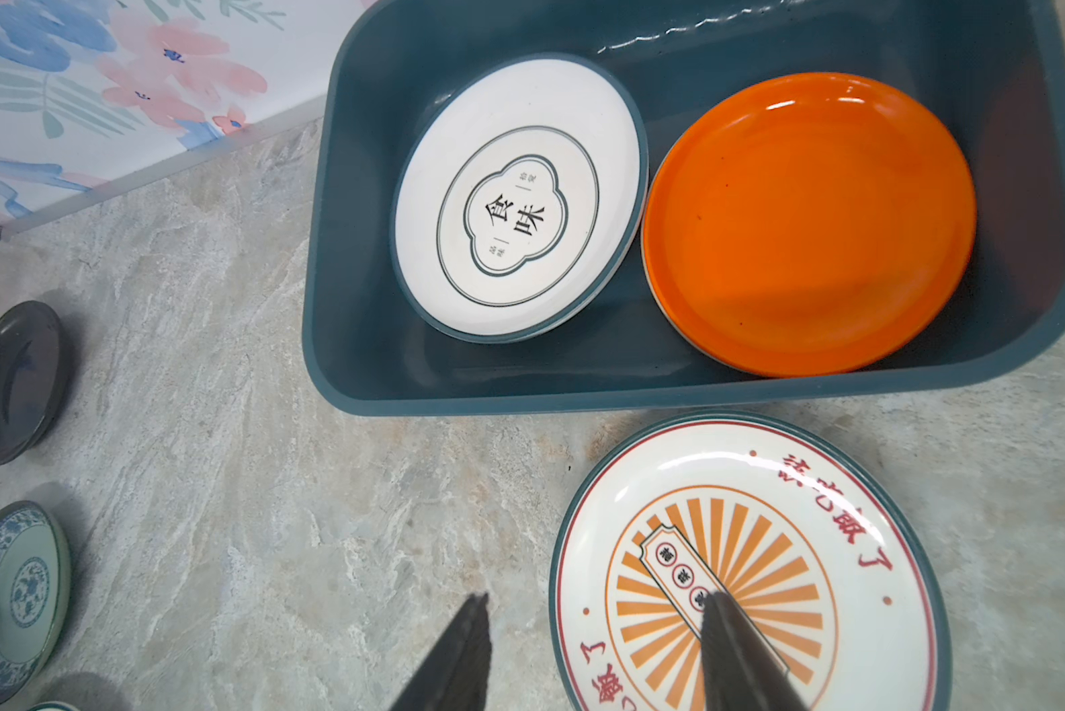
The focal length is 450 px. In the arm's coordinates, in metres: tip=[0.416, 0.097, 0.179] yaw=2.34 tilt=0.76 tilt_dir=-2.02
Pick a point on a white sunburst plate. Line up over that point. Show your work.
White sunburst plate: at (728, 504)
Going straight down, the gripper lands at: (670, 536)
Offset right in the picture ≈ 0.030 m
Offset up in the picture ≈ 0.015 m
Picture right, in the arm's axes = (cos(yaw), sin(yaw)) = (cos(2.34), sin(2.34)) = (-0.696, 0.718)
Picture up, in the arm's axes = (-sin(yaw), cos(yaw)) = (-0.718, -0.696)
Move = offset right × picture right + offset up × picture up = 0.030 × (-0.696, 0.718) + 0.015 × (-0.718, -0.696) = (-0.032, 0.011) m
New position = tip + move = (0.416, 0.097) + (-0.032, 0.011) = (0.384, 0.108) m
Distance to move = √((-0.032)² + 0.011²) = 0.034 m
Lined up before the move (within 0.02 m)? 0.034 ≥ 0.02, so no
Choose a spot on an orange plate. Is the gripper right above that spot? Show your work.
Orange plate: at (808, 237)
Going straight down, the gripper lands at: (670, 536)
Offset right in the picture ≈ 0.079 m
Offset up in the picture ≈ 0.141 m
Picture right, in the arm's axes = (cos(yaw), sin(yaw)) = (cos(2.34), sin(2.34)) = (-0.696, 0.718)
Picture up, in the arm's axes = (-sin(yaw), cos(yaw)) = (-0.718, -0.696)
Move = offset right × picture right + offset up × picture up = 0.079 × (-0.696, 0.718) + 0.141 × (-0.718, -0.696) = (-0.156, -0.041) m
New position = tip + move = (0.416, 0.097) + (-0.156, -0.041) = (0.260, 0.056) m
Distance to move = √((-0.156)² + (-0.041)²) = 0.161 m
Lined up (within 0.02 m)? 0.161 ≥ 0.02, so no
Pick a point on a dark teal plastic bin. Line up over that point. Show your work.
Dark teal plastic bin: at (947, 30)
Going straight down, the gripper lands at: (670, 536)
Offset right in the picture ≈ 0.148 m
Offset up in the picture ≈ 0.225 m
Picture right, in the arm's axes = (cos(yaw), sin(yaw)) = (cos(2.34), sin(2.34)) = (-0.696, 0.718)
Picture up, in the arm's axes = (-sin(yaw), cos(yaw)) = (-0.718, -0.696)
Move = offset right × picture right + offset up × picture up = 0.148 × (-0.696, 0.718) + 0.225 × (-0.718, -0.696) = (-0.265, -0.050) m
New position = tip + move = (0.416, 0.097) + (-0.265, -0.050) = (0.151, 0.047) m
Distance to move = √((-0.265)² + (-0.050)²) = 0.270 m
Lined up before the move (within 0.02 m)? 0.270 ≥ 0.02, so no
